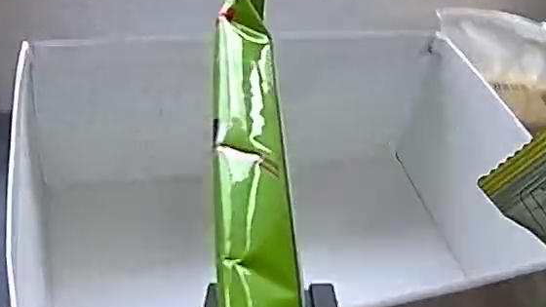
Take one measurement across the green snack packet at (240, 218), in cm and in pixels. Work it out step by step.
True size ≈ 1.5 cm
Edge pixels: (213, 221), (292, 214)
Size in pixels = √((292 − 213)² + (221 − 214)²) = 79 px
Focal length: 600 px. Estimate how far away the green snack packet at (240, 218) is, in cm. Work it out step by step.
Distance from the camera = focal length × true size ÷ size in pixels = 600 × 1.5 ÷ 79 = 11.4 cm
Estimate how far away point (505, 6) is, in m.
0.530
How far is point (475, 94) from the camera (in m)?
0.388
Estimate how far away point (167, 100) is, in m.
0.385
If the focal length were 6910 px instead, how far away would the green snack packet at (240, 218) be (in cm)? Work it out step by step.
Distance from the camera = focal length × true size ÷ size in pixels = 6910 × 1.5 ÷ 79 = 131.2 cm
